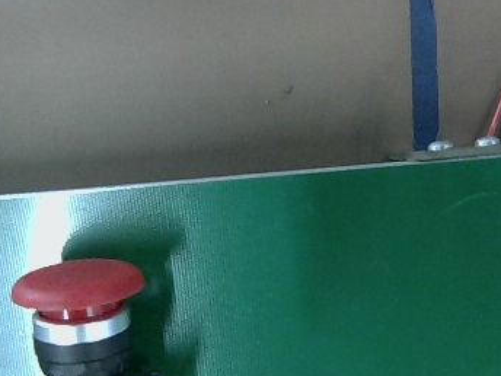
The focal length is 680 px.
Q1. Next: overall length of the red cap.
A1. approximately 40 millimeters

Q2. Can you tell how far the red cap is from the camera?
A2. approximately 199 millimeters

